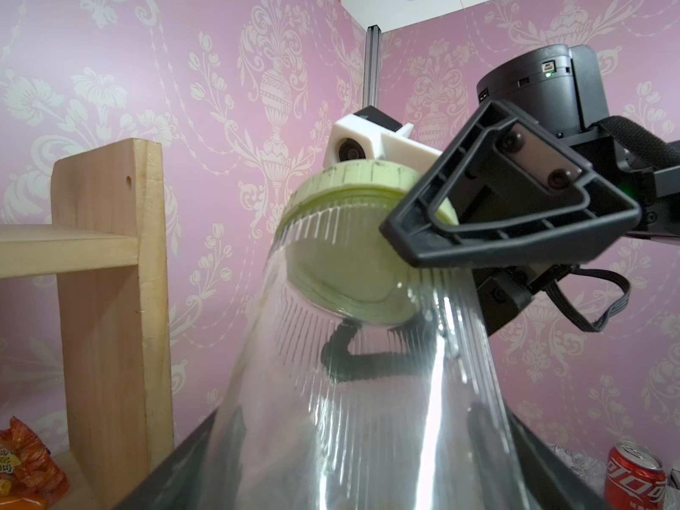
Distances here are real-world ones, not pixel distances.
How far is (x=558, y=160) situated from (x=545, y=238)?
3.7cm

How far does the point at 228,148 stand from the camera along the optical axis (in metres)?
0.511

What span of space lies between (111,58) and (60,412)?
1.347 ft

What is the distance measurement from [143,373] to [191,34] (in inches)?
18.76

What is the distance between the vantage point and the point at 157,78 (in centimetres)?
41.6

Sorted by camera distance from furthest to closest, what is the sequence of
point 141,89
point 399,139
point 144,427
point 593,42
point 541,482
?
point 593,42
point 141,89
point 144,427
point 399,139
point 541,482

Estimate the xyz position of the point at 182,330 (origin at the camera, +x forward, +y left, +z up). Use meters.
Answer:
(0.480, 0.249, -0.112)

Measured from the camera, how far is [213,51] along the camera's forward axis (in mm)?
474

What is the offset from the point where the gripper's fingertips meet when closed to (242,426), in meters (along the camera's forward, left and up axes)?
(-0.031, 0.028, 0.014)

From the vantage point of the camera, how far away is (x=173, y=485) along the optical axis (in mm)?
66

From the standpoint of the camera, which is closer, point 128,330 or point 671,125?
point 128,330

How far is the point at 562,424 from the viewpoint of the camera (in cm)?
62.7

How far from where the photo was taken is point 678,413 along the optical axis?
1.685ft

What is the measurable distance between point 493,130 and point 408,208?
53 millimetres

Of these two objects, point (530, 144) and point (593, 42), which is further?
point (593, 42)

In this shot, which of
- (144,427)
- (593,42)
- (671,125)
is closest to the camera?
(144,427)

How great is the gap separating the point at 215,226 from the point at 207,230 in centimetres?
1.6

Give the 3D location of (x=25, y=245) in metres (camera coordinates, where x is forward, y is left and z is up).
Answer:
(0.132, 0.134, 0.004)

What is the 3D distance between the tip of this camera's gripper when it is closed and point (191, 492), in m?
0.049

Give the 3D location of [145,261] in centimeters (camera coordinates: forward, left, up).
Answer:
(16.8, 10.7, -0.3)

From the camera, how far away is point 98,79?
1.207 ft

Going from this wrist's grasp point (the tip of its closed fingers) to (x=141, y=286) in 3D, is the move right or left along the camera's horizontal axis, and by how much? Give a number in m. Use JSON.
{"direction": "left", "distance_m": 0.117}

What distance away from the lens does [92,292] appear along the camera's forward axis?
222 mm

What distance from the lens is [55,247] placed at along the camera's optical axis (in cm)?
13.9

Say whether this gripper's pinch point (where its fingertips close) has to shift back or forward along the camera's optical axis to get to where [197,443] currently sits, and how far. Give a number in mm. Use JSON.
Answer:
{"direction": "back", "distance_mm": 19}

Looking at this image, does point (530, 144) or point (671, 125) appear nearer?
point (530, 144)

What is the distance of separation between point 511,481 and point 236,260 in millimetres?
539
